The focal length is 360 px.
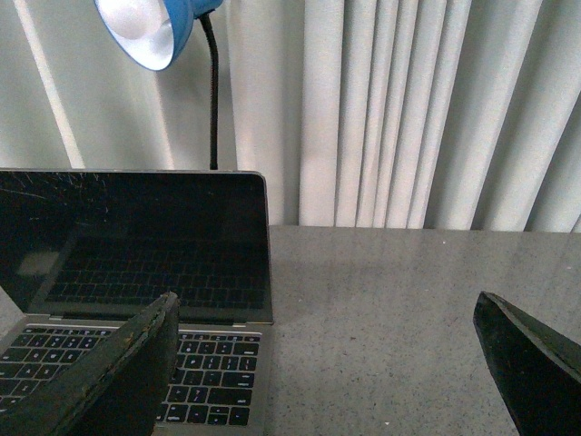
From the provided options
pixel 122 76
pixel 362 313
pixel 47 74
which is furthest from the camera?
pixel 122 76

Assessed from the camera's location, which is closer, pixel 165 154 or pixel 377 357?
pixel 377 357

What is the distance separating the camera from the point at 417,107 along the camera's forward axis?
500 millimetres

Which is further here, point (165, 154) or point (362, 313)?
point (165, 154)

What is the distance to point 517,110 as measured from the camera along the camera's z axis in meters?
0.534

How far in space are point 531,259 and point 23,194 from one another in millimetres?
647

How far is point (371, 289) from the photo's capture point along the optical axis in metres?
0.488

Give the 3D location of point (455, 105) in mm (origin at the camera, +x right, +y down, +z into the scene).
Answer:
(245, -174, 535)

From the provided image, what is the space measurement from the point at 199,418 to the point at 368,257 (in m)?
0.324

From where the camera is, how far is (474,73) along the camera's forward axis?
503 mm

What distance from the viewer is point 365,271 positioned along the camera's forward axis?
520 millimetres

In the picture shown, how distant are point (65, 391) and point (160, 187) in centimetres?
25.7

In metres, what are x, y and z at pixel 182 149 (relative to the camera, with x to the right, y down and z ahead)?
(-0.173, -0.116, 0.572)

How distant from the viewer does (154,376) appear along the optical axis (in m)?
0.086

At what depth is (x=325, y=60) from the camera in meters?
0.471

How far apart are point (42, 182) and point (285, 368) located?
0.948 feet

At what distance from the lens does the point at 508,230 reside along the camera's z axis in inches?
24.27
